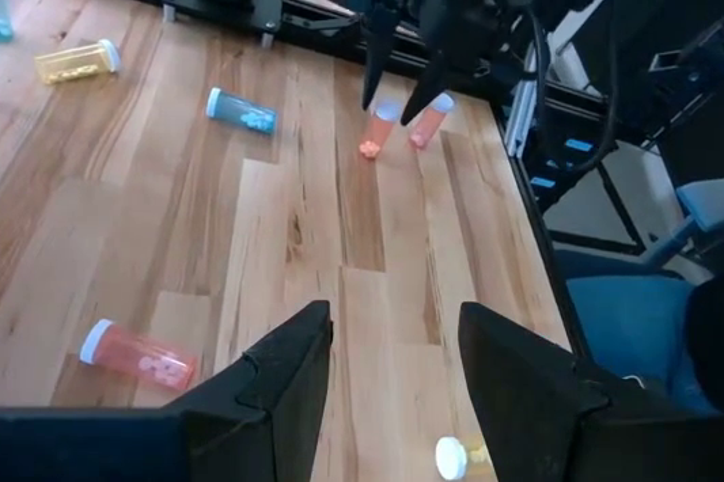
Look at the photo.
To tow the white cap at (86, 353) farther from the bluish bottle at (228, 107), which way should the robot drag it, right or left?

left

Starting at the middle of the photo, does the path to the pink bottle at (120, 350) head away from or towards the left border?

towards

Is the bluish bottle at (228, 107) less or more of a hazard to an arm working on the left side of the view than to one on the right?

more

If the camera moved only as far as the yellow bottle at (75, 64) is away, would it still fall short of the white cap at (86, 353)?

no

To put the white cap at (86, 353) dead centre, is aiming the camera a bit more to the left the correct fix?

yes

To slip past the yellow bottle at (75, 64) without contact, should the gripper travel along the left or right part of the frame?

right

